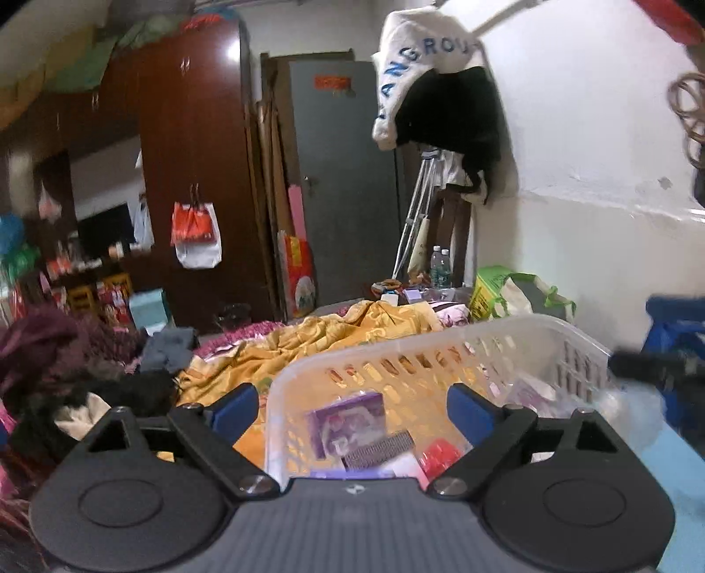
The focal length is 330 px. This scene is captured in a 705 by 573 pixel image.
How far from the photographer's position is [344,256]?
99.43 inches

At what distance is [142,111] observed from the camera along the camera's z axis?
5.209 ft

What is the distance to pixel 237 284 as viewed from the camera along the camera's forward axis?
7.110ft

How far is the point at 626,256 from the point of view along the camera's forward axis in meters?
0.602

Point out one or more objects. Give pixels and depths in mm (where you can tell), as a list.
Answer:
- yellow bedspread (309, 348)
- wardrobe (194, 146): 1774 mm

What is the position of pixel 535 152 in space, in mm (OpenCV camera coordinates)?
(609, -533, 871)

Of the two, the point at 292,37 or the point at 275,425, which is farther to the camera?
the point at 292,37

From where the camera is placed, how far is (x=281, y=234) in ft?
7.615

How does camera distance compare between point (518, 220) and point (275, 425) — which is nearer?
point (275, 425)

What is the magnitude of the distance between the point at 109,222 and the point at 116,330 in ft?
4.961

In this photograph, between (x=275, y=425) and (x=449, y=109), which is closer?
(x=275, y=425)

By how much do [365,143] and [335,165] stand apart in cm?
29.9

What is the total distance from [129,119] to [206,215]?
99.7 centimetres

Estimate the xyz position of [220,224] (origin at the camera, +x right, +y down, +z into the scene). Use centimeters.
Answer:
(-87.3, -59.0, 200.8)

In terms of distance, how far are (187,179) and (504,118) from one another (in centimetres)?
188.9

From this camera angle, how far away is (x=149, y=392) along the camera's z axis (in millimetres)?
863

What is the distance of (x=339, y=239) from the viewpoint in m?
2.476

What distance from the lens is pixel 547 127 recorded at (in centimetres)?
77.7
